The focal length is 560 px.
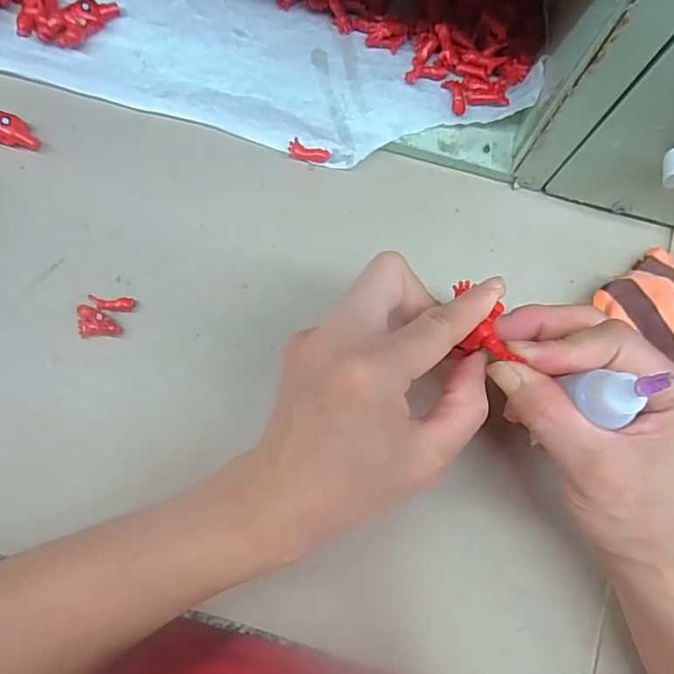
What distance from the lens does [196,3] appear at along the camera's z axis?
12.57 inches

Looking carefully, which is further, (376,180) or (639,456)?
(376,180)

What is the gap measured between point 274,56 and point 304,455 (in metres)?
0.232

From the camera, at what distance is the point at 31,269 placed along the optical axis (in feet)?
0.993

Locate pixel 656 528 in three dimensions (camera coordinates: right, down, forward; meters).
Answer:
(0.124, 0.074, 0.216)

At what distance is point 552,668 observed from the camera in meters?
0.280

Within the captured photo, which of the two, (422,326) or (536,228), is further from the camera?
(536,228)

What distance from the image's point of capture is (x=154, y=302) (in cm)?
30.6

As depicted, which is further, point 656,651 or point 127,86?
point 127,86

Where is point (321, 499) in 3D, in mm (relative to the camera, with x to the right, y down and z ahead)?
(-6, 62, 213)

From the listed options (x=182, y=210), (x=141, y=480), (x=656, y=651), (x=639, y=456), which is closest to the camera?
(x=639, y=456)

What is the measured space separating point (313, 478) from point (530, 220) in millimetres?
205

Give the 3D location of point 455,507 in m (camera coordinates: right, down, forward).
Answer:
(0.061, 0.087, 0.285)

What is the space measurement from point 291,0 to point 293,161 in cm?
9.1

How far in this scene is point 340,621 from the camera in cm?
28.4

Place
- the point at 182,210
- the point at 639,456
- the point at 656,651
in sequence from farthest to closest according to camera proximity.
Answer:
the point at 182,210, the point at 656,651, the point at 639,456

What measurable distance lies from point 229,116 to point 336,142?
2.52 inches

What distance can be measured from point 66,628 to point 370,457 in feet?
0.463

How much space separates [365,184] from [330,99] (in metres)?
0.051

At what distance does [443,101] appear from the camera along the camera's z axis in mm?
313

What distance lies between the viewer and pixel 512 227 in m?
0.322

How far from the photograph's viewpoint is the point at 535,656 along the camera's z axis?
27.8 cm

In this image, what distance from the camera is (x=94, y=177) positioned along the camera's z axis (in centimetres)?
31.7
